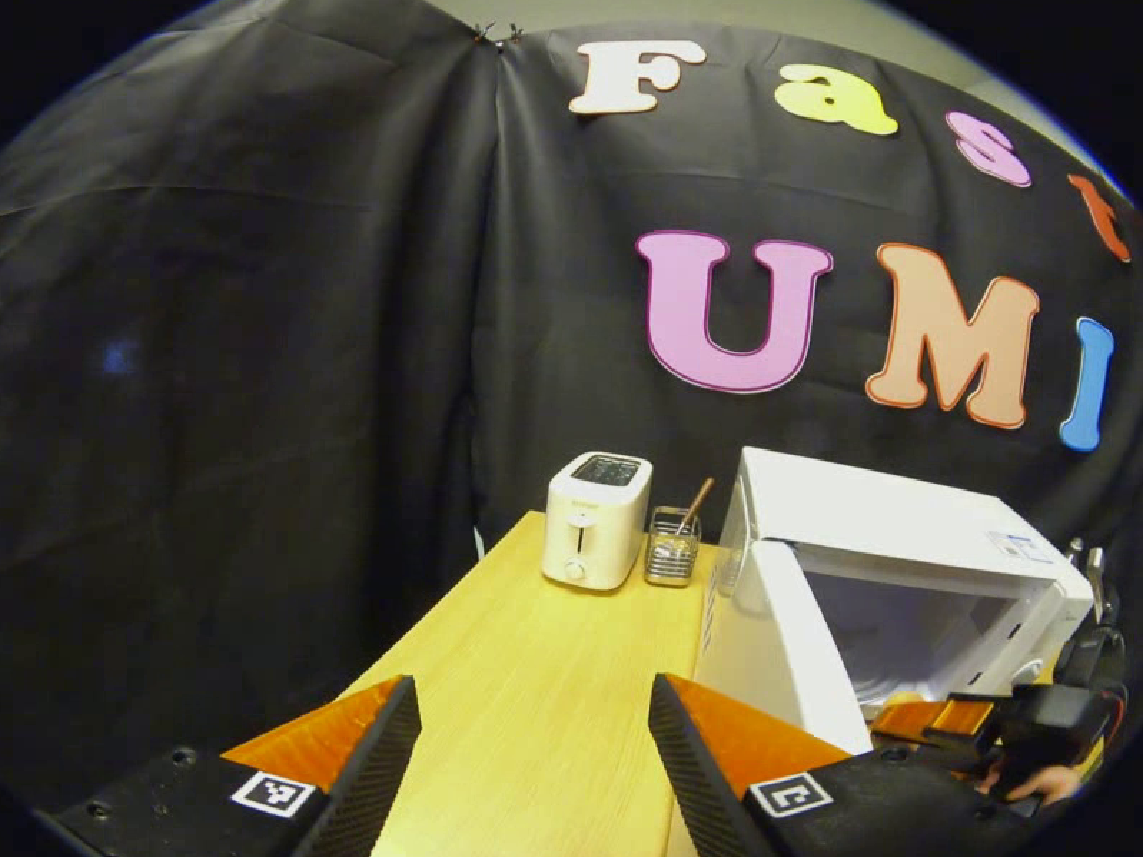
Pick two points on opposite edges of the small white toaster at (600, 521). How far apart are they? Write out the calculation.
True size ≈ 12.7 cm
Endpoints: (545, 512), (641, 528)
Apparent size = √((641 - 545)² + (528 - 512)²) = 97 px
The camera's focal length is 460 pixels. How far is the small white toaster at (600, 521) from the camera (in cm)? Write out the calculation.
Depth = focal length · true size / apparent size = 460 · 12.7 / 97 = 60.2 cm
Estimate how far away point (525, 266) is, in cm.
76.1
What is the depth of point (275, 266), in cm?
42.1
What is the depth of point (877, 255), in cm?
50.3
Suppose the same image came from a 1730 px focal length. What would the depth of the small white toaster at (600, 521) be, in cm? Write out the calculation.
Depth = focal length · true size / apparent size = 1730 · 12.7 / 97 = 226.5 cm
